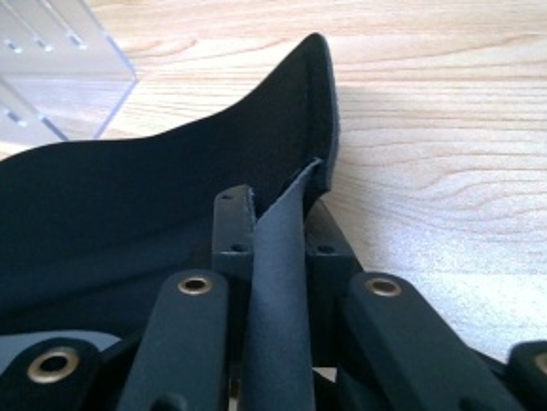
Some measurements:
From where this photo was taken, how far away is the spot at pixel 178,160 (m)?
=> Around 0.198 meters
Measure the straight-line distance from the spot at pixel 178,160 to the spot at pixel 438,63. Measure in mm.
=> Around 123 millimeters
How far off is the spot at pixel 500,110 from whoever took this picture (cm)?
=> Around 15.9 centimeters
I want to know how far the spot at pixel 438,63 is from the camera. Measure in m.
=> Around 0.182 meters
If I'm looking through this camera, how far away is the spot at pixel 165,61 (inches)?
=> Around 10.2 inches
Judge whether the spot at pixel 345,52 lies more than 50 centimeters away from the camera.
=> No
